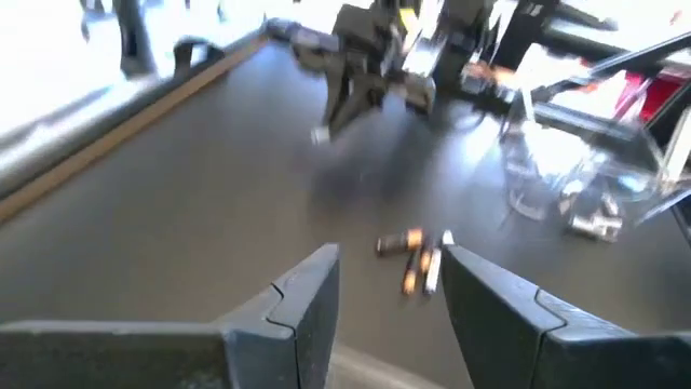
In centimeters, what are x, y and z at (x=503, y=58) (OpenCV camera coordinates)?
(42.0, -37.6, 93.9)

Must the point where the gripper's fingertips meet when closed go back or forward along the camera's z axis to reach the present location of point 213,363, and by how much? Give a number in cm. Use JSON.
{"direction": "back", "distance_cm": 7.5}

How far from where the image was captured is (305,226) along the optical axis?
1.239 ft

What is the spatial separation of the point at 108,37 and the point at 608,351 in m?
3.133

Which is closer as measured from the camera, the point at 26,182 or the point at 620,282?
the point at 26,182

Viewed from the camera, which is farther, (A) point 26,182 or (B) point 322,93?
(B) point 322,93

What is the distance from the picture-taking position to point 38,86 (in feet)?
6.277

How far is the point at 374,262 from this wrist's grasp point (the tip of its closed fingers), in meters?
0.255

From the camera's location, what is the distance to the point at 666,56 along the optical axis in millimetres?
520

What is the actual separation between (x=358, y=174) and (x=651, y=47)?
0.493 m

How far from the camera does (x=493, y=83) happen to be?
65.9 cm

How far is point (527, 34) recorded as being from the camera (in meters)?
0.887

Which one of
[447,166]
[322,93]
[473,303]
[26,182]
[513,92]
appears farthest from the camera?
[513,92]

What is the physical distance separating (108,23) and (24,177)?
2923mm

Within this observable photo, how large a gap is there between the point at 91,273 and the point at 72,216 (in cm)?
7.6

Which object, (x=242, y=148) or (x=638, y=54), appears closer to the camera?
(x=242, y=148)

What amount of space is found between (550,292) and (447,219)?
131 millimetres

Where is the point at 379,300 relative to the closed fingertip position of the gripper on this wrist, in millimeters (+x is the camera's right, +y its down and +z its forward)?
(19, 78, 220)

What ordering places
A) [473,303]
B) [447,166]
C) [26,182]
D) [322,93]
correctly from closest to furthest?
1. [473,303]
2. [26,182]
3. [447,166]
4. [322,93]

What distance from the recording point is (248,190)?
0.400m

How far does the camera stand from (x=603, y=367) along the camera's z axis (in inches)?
1.72

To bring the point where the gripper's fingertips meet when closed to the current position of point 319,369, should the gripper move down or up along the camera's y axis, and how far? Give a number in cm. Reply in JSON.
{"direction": "down", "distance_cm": 2.0}

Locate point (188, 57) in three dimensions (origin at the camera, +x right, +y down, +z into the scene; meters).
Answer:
(-0.260, -0.228, 0.565)

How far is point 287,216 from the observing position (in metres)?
0.384

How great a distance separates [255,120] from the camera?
0.494 m

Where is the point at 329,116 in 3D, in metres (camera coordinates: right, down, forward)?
(-0.021, -0.093, 0.396)

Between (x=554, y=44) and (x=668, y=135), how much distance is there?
1.454 feet
